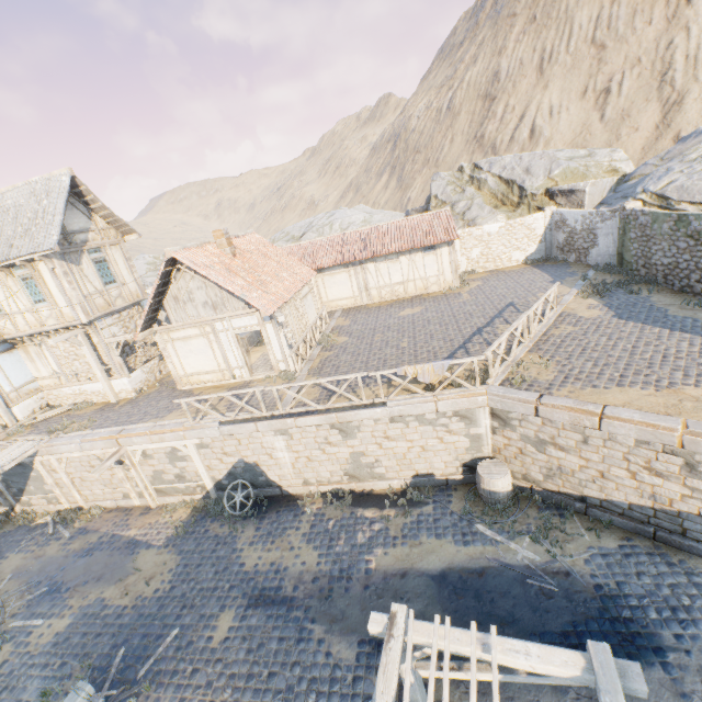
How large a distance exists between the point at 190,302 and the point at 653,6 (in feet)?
200

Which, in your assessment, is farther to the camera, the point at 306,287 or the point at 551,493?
the point at 306,287

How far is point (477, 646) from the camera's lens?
5113mm

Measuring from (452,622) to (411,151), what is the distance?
67878 mm

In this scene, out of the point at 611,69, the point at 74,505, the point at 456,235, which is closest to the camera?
the point at 74,505

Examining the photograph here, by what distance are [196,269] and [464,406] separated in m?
10.5

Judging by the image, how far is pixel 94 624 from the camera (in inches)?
397

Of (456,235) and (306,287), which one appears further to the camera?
(456,235)

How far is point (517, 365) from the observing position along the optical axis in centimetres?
1145

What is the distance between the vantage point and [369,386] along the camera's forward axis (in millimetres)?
12562

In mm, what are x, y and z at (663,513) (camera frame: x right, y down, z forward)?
(7529, 3930, 8469)

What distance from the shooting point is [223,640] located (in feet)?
29.2

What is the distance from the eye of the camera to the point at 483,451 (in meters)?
11.3

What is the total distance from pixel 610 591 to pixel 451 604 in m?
3.57

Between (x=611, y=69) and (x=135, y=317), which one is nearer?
(x=135, y=317)

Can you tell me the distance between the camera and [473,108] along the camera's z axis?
5325 cm

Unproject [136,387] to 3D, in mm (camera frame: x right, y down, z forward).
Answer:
(-10453, 1791, 17109)

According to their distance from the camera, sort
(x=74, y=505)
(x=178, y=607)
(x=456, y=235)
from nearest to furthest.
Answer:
1. (x=178, y=607)
2. (x=74, y=505)
3. (x=456, y=235)

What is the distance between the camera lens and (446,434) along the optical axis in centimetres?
1123

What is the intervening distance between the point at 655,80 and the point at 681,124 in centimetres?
835

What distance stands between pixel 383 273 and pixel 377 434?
13036mm

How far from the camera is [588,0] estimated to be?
4534 cm

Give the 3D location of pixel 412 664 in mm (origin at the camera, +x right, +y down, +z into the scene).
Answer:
(1028, 5196, 5824)
